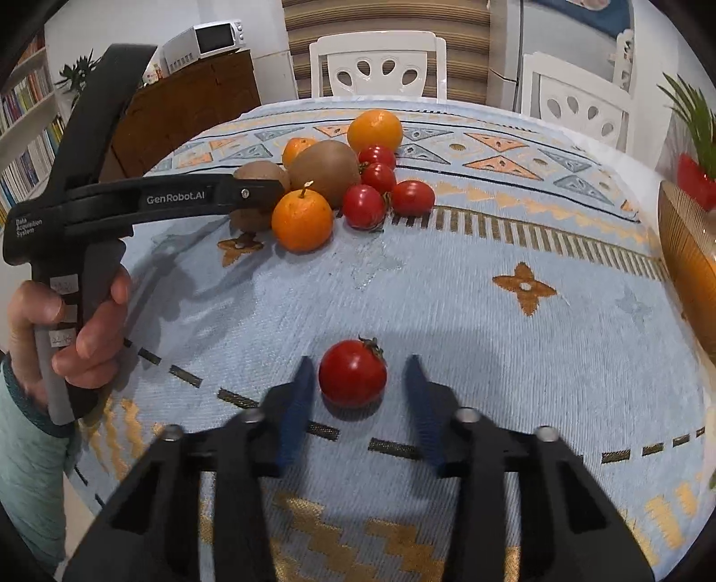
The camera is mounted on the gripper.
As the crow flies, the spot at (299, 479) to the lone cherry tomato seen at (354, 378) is 0.052m.
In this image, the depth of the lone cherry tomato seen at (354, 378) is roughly 0.102m.
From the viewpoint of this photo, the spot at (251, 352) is 0.138m away.
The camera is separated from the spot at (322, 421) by 0.114m.
